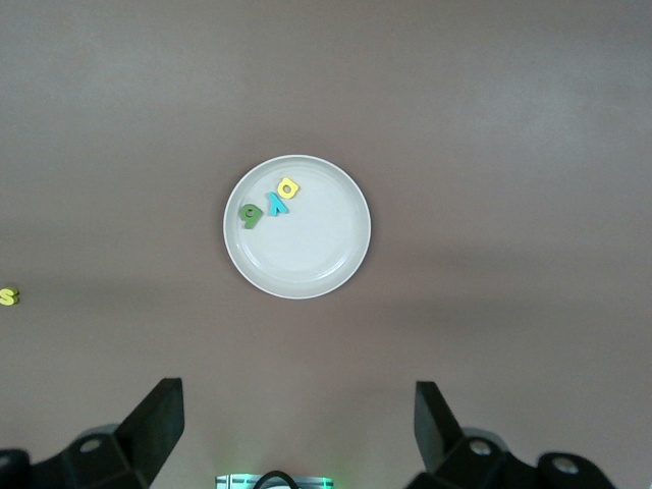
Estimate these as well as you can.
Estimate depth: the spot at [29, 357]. The depth is 23.0in.
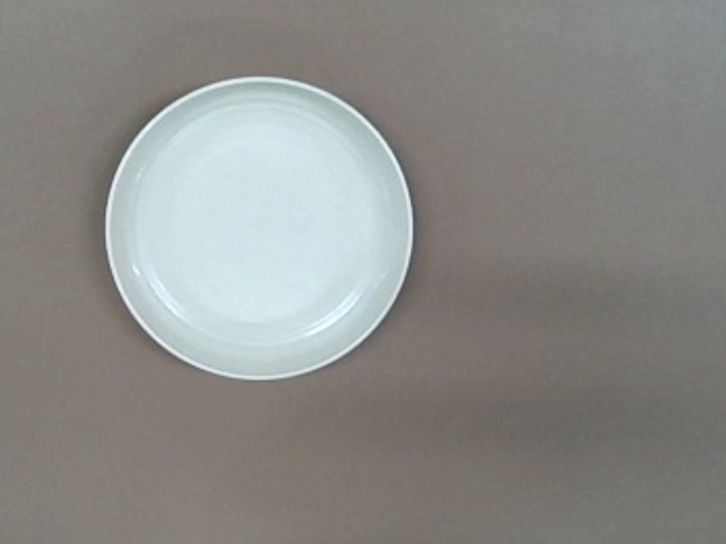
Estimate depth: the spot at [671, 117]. The depth is 22.0in.
